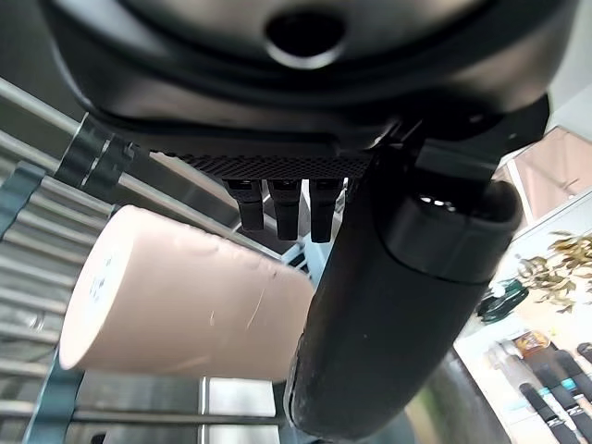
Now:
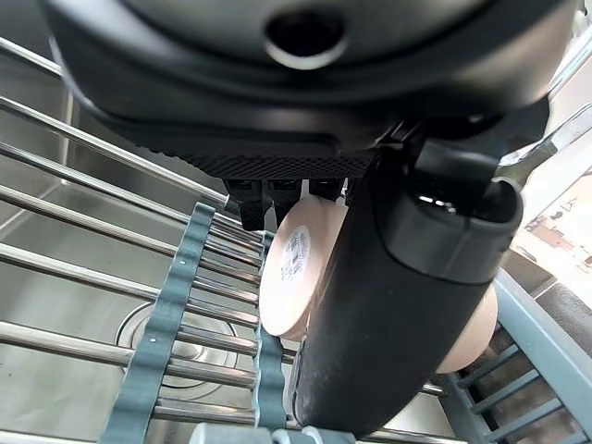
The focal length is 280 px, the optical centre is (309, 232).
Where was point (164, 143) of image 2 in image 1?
on the gripper
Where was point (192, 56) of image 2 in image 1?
on the gripper
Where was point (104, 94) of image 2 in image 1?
on the gripper
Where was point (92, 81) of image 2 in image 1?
on the gripper
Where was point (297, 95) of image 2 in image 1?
on the gripper
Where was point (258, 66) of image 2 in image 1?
on the gripper
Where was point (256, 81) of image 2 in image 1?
on the gripper
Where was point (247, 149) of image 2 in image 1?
on the gripper
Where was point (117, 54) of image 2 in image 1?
on the gripper
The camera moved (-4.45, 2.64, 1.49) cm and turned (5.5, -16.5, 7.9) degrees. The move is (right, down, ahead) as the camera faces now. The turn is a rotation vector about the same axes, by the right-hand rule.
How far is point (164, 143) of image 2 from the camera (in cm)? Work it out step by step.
Same point in image 1: it moves with the camera, so can't triangulate
Depth: about 6.0 cm
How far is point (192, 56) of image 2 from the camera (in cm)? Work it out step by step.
Same point in image 1: it moves with the camera, so can't triangulate
Depth: about 4.6 cm
